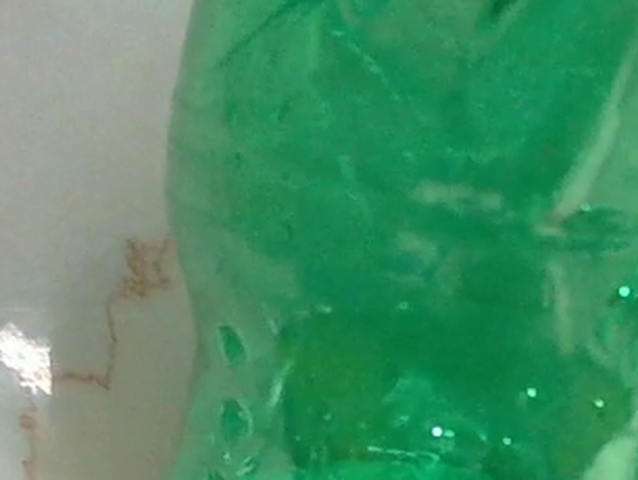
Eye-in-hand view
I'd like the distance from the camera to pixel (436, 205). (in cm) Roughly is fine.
6 cm
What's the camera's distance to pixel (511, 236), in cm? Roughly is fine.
6 cm
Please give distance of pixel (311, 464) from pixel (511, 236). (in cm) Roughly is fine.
2 cm
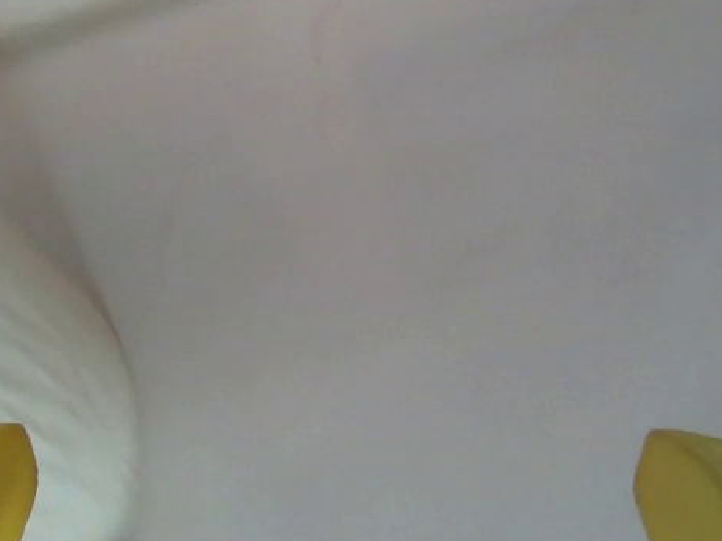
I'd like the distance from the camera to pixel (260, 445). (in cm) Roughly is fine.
24 cm
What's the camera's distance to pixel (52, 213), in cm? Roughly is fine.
31 cm
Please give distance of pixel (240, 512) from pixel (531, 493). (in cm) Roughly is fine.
10 cm
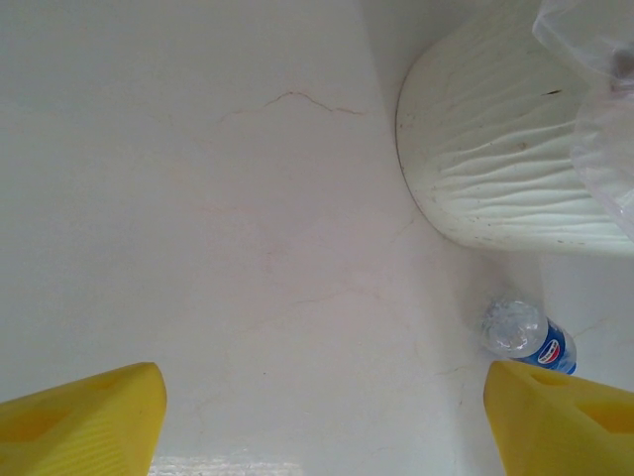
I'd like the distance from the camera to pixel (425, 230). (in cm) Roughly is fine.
37 cm
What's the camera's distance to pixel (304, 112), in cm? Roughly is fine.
32 cm
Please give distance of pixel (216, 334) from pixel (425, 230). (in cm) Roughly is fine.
21 cm
